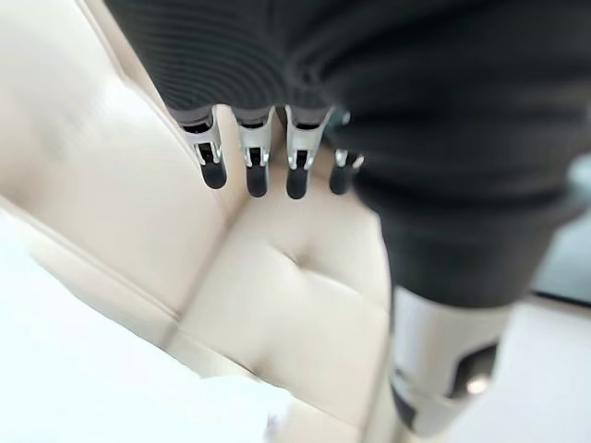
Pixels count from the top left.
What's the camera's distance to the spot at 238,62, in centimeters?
It's roughly 6.4 cm from the lens.

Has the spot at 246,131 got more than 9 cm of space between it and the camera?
Yep.

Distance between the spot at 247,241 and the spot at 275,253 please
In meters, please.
Approximately 0.060 m.

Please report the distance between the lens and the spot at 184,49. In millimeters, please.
Looks like 64 mm.

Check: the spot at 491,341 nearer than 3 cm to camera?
Nope.

